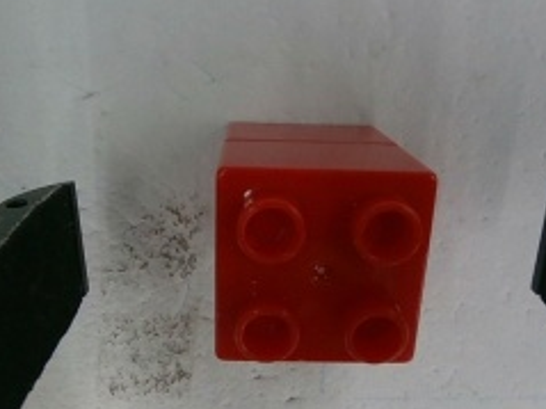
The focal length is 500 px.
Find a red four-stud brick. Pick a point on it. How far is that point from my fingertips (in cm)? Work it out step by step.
Where the fingertips would meet: pixel (293, 220), depth ≈ 11.2 cm
Red four-stud brick: pixel (323, 257), depth ≈ 7.1 cm
Forward = object depth - fingertip depth = 7.1 - 11.2 = -4.1 cm
Right of the fingertips ≈ 0.1 cm
Down from the fingertips ≈ 0.2 cm
Total distance = √(forward² + right² + down²) = √((-4.1)² + 0.1² + 0.2²) = 4.1 cm
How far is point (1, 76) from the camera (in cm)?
10.3
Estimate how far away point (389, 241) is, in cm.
6.9
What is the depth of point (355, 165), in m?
0.071
